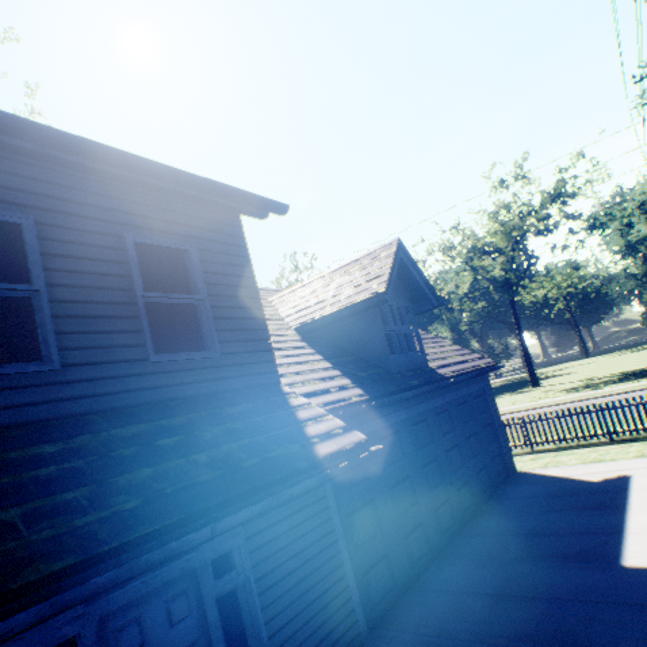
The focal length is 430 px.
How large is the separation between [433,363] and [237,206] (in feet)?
24.0

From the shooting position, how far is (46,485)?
10.1 ft

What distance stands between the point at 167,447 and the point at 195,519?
898 mm

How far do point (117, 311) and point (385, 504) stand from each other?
18.5ft

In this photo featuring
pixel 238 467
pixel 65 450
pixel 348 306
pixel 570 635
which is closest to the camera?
pixel 65 450

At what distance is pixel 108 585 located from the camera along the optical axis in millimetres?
2523

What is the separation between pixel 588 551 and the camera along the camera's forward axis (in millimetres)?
7378

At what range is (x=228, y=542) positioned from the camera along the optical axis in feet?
15.9

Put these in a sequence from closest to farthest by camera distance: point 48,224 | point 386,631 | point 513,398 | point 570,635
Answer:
1. point 48,224
2. point 570,635
3. point 386,631
4. point 513,398

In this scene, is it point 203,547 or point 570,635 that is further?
point 570,635

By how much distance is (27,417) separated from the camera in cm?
370

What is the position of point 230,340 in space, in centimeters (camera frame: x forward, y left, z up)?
(594, 129, -25)

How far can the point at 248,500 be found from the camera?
386cm

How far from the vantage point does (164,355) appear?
503 cm

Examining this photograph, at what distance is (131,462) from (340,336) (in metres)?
7.25

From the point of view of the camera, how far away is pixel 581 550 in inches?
295

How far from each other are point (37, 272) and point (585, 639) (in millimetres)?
7476

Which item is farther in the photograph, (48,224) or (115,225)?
(115,225)

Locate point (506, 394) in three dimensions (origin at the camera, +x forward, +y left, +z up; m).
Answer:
(44.03, -18.34, -7.30)

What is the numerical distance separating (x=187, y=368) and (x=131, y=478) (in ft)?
6.26

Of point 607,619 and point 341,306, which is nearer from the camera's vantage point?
point 607,619

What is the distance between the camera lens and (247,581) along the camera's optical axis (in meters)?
4.93

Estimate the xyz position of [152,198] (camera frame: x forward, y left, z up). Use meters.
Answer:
(5.66, 2.24, 1.61)
